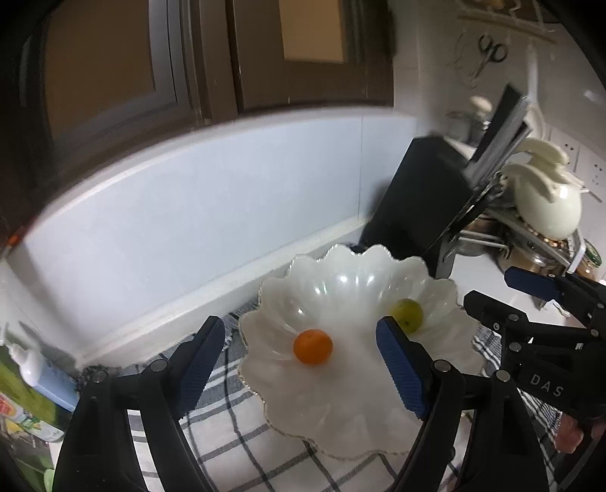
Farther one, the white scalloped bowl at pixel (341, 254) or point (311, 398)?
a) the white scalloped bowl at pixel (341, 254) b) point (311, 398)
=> a)
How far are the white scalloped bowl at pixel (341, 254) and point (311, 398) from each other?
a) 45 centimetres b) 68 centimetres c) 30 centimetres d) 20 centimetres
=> d)
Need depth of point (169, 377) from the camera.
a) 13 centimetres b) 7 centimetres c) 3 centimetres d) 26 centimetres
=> b)
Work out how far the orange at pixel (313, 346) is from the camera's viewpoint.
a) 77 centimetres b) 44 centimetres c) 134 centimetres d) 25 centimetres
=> d)
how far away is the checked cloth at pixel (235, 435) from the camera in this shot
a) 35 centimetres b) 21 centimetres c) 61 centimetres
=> b)
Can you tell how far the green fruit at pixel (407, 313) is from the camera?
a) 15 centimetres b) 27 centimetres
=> b)
